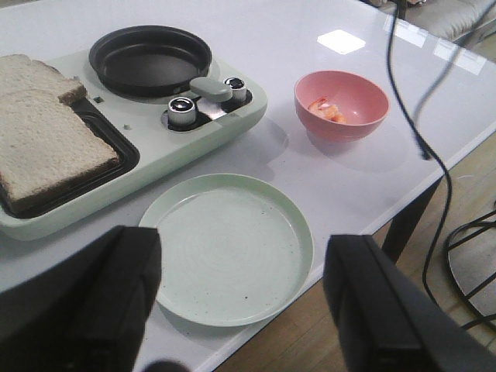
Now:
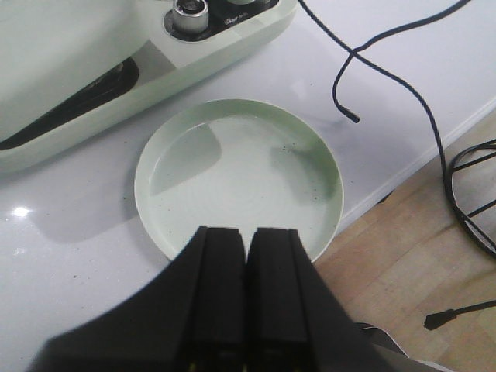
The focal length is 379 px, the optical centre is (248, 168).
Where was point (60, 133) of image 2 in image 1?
[75, 204]
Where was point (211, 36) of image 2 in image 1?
[198, 126]
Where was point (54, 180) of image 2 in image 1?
[66, 248]
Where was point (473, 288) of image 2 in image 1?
out of view
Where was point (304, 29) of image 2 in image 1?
[277, 120]
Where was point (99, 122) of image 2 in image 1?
[107, 196]
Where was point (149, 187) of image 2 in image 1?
hidden
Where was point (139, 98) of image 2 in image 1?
[140, 175]
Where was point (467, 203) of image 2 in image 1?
[467, 282]
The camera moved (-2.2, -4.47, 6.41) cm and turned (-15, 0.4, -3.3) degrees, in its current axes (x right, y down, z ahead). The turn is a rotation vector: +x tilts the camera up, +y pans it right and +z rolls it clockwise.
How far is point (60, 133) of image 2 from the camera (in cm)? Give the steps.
In image 1: (75, 204)
Lens distortion: small
Without the rotation = (75, 204) rotated by (15, -0.4, 3.3) degrees = (71, 94)
Parallax in y = 94 - 133 = -39 px
Pixels from centre = 94 - 168 = -74 px
Depth = (focal length * move down - pixels from centre * move ahead) / parallax = (379 * (-4.47) - (-74) * 6.41) / (-39) = (-1694.13 - (-474.34)) / (-39) = -1219.79 / (-39) = 31.3 cm
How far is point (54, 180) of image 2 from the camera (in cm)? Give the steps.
In image 1: (66, 248)
Lens distortion: small
Without the rotation = (66, 248) rotated by (15, -0.4, 3.3) degrees = (64, 137)
Parallax in y = 137 - 180 = -43 px
Pixels from centre = 137 - 168 = -31 px
Depth = (focal length * move down - pixels from centre * move ahead) / parallax = (379 * (-4.47) - (-31) * 6.41) / (-43) = (-1694.13 - (-198.71)) / (-43) = -1495.42 / (-43) = 34.8 cm
